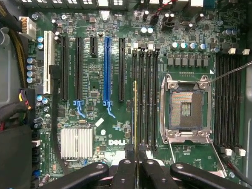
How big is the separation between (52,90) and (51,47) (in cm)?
5.9

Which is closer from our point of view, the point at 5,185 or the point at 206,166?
the point at 5,185

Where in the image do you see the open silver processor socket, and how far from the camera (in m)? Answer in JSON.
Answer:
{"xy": [187, 107], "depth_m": 0.247}

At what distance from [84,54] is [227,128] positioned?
0.785 ft

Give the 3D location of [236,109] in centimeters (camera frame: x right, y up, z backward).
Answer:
(16.5, -2.2, -24.7)

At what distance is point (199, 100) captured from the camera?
0.247 m

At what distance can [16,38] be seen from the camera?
0.703ft

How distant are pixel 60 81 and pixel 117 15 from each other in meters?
0.126

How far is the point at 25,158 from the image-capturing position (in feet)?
0.668

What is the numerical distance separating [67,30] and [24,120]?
5.43 inches

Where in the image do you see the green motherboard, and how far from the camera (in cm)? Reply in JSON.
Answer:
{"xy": [98, 77], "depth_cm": 24.5}

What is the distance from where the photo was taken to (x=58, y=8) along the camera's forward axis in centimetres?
24.2

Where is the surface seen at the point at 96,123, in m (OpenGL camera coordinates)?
(-0.043, -0.043, -0.244)

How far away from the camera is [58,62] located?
0.242m

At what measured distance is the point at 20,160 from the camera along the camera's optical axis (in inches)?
7.62

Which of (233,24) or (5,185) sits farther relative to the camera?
(233,24)

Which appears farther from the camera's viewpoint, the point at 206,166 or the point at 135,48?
the point at 206,166

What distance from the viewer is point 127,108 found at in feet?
0.806

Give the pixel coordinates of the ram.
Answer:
(135, 116)

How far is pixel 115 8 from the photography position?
0.790ft
